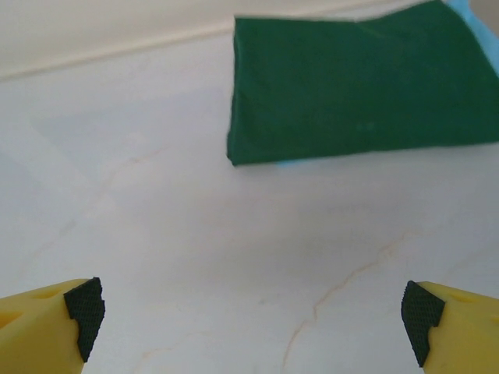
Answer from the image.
**Figure out the distance from the fingertips to the green cloth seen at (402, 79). Use inches. Return JSON.**
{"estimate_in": 11.7}

